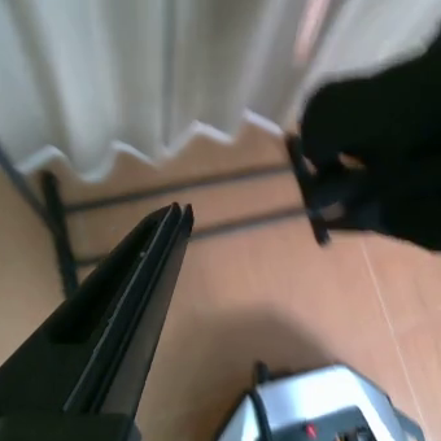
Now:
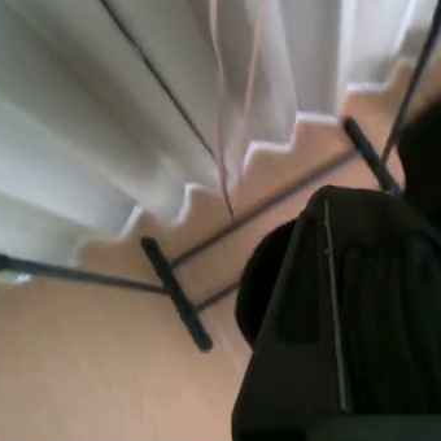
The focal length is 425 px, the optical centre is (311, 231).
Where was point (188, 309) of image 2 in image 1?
[70, 260]
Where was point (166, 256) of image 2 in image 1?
[64, 199]
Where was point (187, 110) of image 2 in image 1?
[167, 48]
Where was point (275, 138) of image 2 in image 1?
[224, 125]
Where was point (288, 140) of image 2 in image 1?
[232, 133]
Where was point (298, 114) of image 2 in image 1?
[246, 113]
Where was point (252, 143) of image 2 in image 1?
[196, 123]
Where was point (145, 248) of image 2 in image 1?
[44, 183]
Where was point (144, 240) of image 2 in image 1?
[45, 175]
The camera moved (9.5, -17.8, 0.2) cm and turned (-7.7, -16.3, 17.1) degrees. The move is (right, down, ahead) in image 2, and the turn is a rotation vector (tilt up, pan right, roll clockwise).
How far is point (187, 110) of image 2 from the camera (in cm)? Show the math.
Match in image 1: (167, 48)
Lens distortion: small
Without the rotation = (167, 48) rotated by (7.7, 16.3, -17.1) degrees = (232, 26)
Parallax in y = 26 − 110 = -84 px
Pixels from centre = 26 − 231 = -205 px
Depth = (focal length × move down − pixels from centre × move ahead) / parallax = (425 × (-17.8) − (-205) × 0.2) / (-84) = (-7565 − (-41)) / (-84) = -7524 / (-84) = 89.6 cm
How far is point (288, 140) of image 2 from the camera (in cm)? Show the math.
Match in image 1: (232, 133)
Lens distortion: small
Without the rotation = (232, 133) rotated by (7.7, 16.3, -17.1) degrees = (317, 84)
Parallax in y = 84 − 140 = -56 px
Pixels from centre = 84 − 231 = -147 px
Depth = (focal length × move down − pixels from centre × move ahead) / parallax = (425 × (-17.8) − (-147) × 0.2) / (-56) = (-7565 − (-29.4)) / (-56) = -7535.6 / (-56) = 134.6 cm
